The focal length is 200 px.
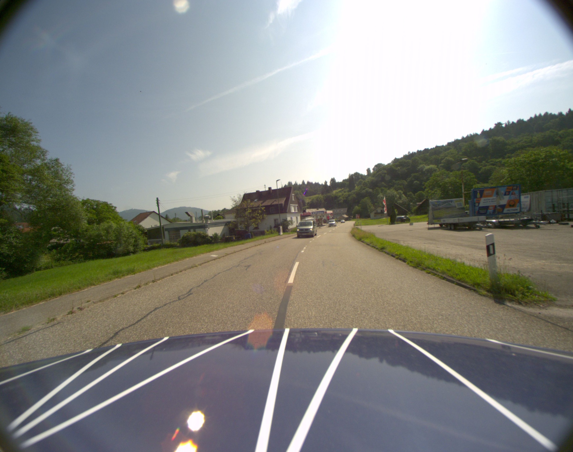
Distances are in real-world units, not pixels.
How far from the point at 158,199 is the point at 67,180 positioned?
14.7 meters

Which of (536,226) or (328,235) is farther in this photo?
(328,235)

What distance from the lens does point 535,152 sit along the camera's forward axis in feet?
137

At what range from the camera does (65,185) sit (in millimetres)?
25614

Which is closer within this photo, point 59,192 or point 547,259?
point 547,259

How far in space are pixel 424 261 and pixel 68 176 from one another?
4117 centimetres

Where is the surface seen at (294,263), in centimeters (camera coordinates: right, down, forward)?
(29, 151, 859)

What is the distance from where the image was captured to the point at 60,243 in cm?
4158

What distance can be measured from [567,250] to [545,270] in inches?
153

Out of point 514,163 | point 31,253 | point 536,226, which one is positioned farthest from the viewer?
point 514,163

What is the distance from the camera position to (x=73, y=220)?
23.9 meters

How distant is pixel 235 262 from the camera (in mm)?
9738

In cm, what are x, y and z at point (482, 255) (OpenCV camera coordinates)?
(794, 110, 822)

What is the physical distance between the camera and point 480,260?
7406 mm

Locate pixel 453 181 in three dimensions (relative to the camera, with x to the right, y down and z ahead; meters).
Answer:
(54.09, -15.08, 65.41)

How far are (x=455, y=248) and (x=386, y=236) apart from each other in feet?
27.0

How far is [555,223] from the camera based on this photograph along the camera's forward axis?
15.8 m

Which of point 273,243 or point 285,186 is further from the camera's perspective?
point 285,186

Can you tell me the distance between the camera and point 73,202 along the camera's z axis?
24748 mm

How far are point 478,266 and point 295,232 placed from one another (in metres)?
27.6

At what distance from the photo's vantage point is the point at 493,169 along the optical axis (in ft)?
182

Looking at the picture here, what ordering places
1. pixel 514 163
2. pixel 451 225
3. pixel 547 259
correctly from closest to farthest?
1. pixel 547 259
2. pixel 451 225
3. pixel 514 163

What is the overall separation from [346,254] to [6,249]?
105 feet
